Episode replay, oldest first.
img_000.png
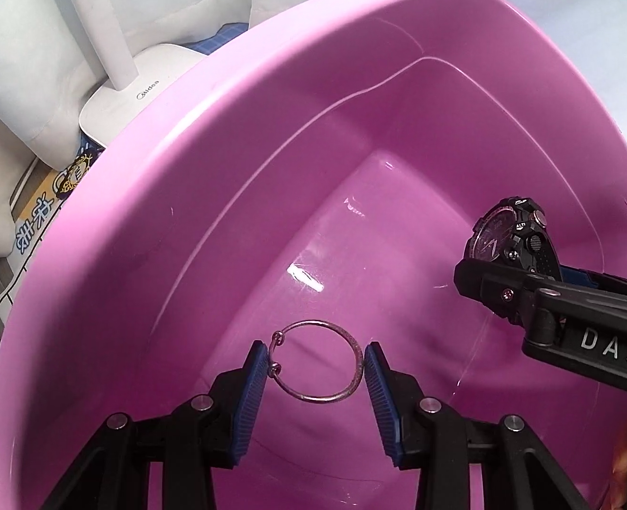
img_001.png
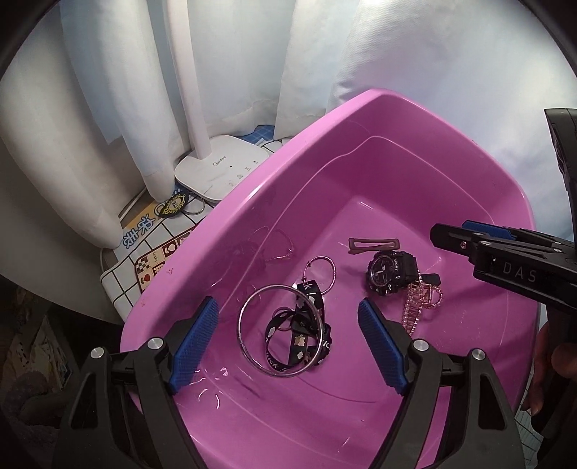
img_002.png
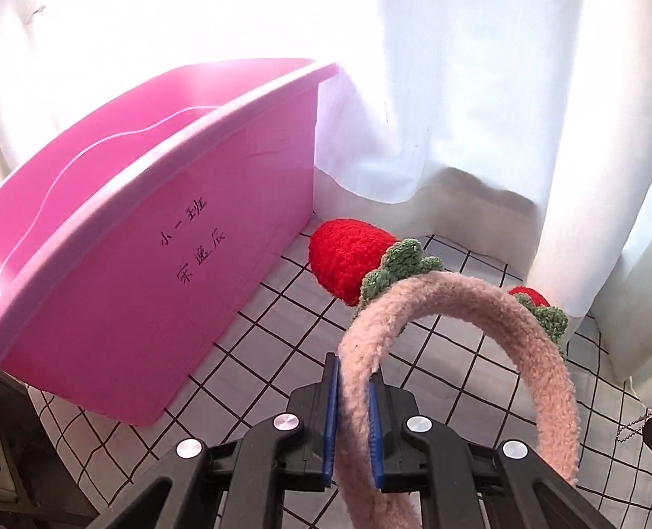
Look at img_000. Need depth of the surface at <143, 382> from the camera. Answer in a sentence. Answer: The estimated depth of the surface at <143, 382> from the camera is 9.6 cm.
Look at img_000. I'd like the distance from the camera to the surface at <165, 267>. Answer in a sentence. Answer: The camera sees the surface at <165, 267> at a depth of 6.8 cm.
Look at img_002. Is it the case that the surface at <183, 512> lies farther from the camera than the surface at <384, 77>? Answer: no
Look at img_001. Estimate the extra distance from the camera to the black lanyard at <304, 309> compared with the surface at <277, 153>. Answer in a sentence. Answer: The depth of the black lanyard at <304, 309> minus the depth of the surface at <277, 153> comes out to 12.9 cm.
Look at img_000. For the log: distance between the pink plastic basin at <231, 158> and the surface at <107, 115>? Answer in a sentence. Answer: The real-world distance between the pink plastic basin at <231, 158> and the surface at <107, 115> is approximately 26.7 cm.
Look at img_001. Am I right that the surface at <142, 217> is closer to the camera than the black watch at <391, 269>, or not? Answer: no
